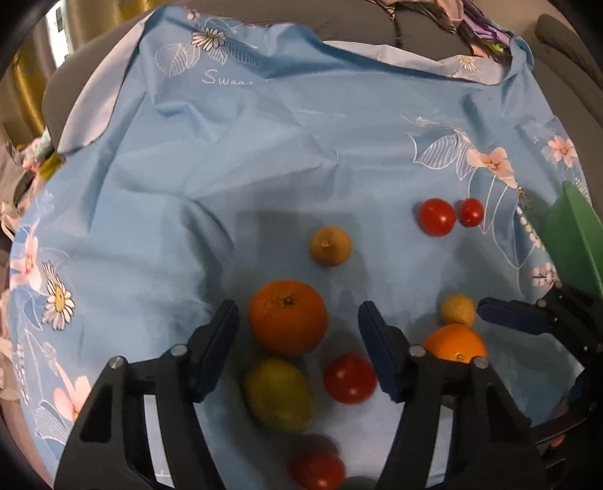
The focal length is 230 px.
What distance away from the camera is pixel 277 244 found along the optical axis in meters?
0.157

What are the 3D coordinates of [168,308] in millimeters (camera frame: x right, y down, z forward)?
(-71, 33, 105)

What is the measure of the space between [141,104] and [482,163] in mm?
446

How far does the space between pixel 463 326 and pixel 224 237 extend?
162 mm

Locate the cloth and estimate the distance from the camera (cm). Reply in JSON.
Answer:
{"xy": [264, 158], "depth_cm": 15.9}

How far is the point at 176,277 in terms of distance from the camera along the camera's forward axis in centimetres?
11.0

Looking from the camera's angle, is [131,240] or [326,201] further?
[326,201]

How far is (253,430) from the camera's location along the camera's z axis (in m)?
0.084

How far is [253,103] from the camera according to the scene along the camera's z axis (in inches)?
7.92

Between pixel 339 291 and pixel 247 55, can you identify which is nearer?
pixel 339 291

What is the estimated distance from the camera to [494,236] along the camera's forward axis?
169mm

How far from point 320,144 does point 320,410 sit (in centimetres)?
19.1

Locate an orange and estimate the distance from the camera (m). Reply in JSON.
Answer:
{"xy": [288, 317], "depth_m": 0.103}

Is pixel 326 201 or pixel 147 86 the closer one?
pixel 326 201

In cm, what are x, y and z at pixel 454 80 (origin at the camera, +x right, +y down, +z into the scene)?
(35.9, -39.3, 34.8)

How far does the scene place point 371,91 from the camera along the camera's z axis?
0.290 meters

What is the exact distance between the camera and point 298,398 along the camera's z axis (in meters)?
0.089

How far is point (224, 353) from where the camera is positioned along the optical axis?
0.281 ft

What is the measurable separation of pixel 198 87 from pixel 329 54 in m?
0.232
